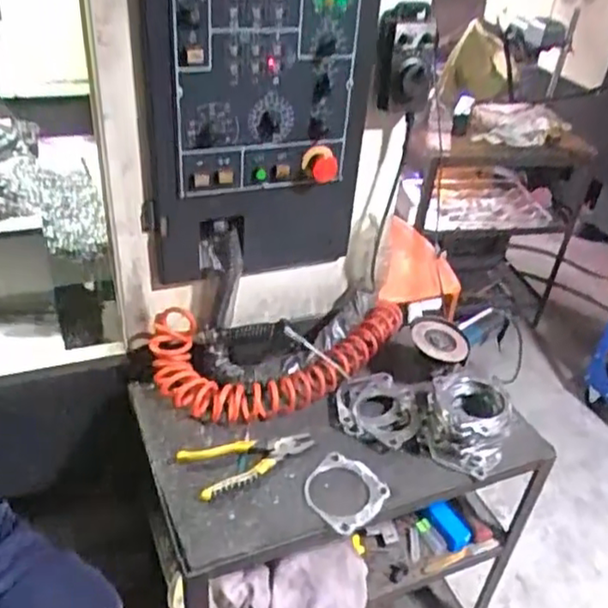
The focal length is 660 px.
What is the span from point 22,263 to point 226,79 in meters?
0.569

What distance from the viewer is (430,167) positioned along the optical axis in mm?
2047

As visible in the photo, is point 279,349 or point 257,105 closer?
point 257,105

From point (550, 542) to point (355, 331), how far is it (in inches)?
36.03

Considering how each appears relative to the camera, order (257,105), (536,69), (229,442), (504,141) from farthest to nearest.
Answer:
(536,69) > (504,141) > (229,442) > (257,105)

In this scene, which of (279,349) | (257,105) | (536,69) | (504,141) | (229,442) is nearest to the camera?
(257,105)

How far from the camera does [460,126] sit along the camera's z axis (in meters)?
2.100

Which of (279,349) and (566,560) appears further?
(566,560)

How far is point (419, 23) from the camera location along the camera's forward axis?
91.0 cm

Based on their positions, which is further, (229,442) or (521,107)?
(521,107)

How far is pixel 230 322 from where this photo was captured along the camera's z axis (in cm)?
111.5

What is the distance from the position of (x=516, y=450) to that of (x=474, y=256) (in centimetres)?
140.1

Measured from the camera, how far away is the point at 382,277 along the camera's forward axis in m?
1.148

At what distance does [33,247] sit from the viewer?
1.225 metres

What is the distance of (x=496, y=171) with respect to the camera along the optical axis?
2.215 m

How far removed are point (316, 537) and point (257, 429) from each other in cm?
21.8

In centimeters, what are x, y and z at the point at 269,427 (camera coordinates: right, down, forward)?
(-5.4, 19.6, 104.3)

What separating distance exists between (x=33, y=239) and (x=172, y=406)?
426mm

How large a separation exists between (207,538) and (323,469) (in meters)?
0.195

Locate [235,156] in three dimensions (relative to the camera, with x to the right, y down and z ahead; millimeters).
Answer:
(-93, -201, 929)

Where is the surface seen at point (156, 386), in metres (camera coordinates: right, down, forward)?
(-0.234, 0.132, 1.064)

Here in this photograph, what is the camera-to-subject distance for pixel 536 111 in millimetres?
2144

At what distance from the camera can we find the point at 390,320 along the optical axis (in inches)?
48.45
